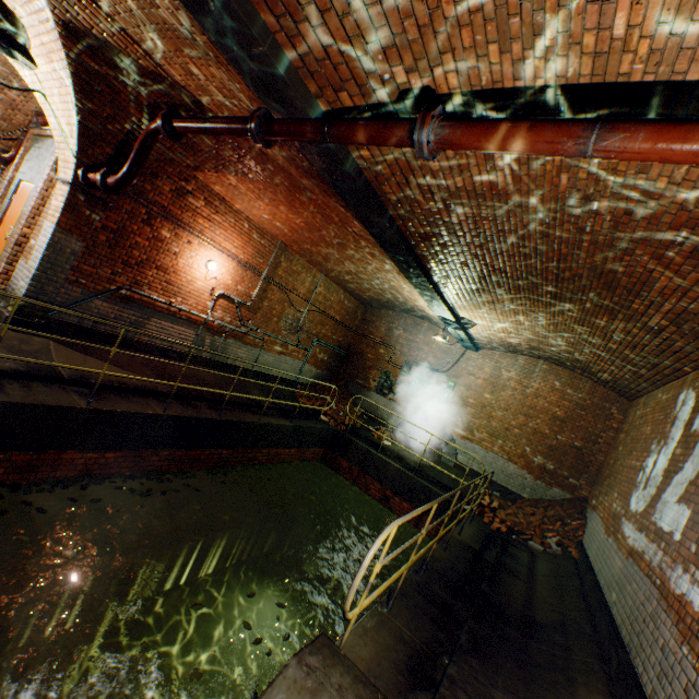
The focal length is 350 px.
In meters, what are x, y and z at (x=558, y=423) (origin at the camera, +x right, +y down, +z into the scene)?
(6.28, 2.21, 10.50)

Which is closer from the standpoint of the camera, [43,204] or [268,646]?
[43,204]

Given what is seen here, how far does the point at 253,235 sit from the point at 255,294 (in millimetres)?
1570

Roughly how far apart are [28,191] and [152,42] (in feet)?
17.7

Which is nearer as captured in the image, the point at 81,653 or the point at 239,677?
the point at 81,653

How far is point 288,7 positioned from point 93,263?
6.00 m

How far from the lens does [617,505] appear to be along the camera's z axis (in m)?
6.55

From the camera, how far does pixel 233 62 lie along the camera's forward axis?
10.3ft

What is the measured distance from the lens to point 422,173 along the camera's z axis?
4.02 m

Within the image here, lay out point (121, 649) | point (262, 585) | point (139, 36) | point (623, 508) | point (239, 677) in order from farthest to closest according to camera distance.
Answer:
point (262, 585), point (239, 677), point (121, 649), point (623, 508), point (139, 36)

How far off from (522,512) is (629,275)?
298 inches

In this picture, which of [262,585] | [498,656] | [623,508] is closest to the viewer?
[498,656]

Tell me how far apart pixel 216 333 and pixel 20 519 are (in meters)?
5.27

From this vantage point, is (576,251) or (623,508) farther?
(623,508)

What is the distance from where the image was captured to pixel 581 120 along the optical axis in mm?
2191

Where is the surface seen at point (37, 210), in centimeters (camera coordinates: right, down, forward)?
(-603, -269, 676)

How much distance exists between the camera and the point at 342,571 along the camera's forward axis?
10.2 m

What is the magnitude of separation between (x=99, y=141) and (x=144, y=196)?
1.33 metres

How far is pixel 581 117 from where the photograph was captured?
2.71 metres

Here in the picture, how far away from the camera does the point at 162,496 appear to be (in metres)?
6.95

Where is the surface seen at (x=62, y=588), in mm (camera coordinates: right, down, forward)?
(-4906, 4084, 5980)

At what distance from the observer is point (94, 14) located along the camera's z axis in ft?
13.4

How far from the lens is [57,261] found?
19.7 ft
